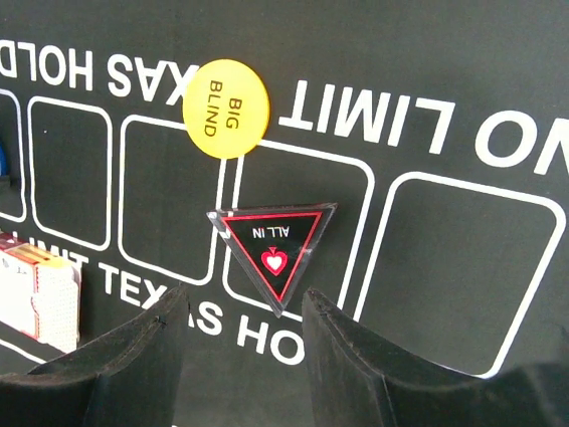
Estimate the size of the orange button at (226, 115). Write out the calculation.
Physical span: about 4.9 cm
Edges: (226, 59), (226, 159)
Span in pixels = 159 - 59 = 100 px
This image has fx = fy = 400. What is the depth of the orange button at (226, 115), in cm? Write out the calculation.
Depth = focal length * physical span / span in pixels = 400 * 4.9 / 100 = 19.6 cm
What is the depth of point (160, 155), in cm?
23.0
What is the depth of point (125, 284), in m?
0.27
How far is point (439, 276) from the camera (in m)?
0.19
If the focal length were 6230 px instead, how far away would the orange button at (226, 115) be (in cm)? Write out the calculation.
Depth = focal length * physical span / span in pixels = 6230 * 4.9 / 100 = 305.3 cm
